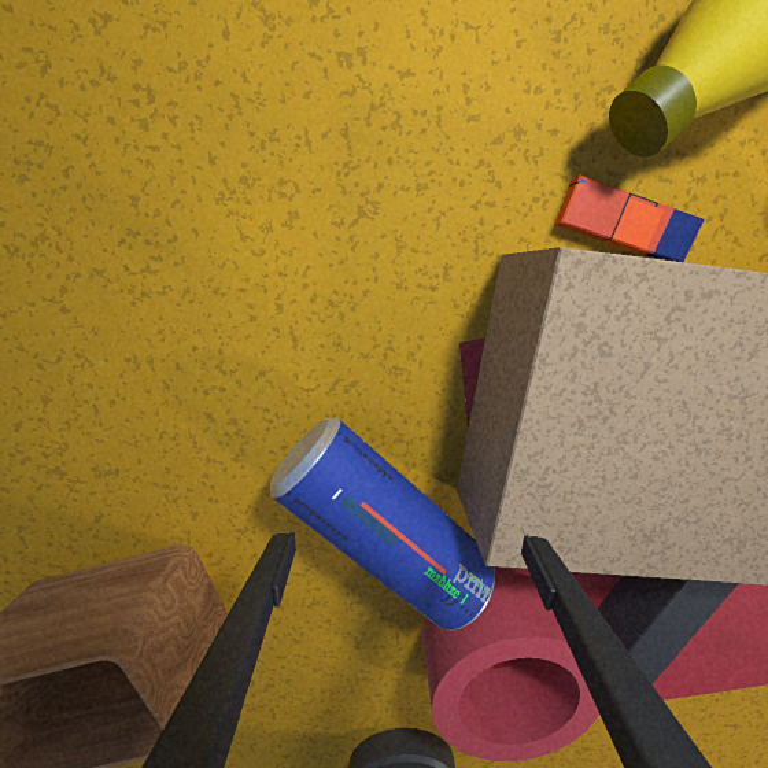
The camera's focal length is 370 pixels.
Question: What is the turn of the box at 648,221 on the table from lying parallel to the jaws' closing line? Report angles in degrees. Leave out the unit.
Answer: 15

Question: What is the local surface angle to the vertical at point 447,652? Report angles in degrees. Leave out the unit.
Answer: 0

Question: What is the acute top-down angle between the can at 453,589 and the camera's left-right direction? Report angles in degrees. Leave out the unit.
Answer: 45

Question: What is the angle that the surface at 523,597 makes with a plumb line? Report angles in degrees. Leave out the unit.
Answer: 0

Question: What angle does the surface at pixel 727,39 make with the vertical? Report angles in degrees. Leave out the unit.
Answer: 63

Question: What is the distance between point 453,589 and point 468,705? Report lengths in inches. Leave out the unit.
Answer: 5.0

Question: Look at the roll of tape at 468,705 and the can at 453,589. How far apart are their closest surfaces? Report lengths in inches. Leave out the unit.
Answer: 0.7

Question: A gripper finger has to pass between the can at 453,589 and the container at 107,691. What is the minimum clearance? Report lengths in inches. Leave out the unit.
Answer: 3.6

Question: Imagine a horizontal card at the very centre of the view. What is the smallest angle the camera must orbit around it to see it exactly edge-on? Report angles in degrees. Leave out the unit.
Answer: 73

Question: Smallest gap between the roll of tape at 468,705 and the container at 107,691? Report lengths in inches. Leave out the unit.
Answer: 5.5

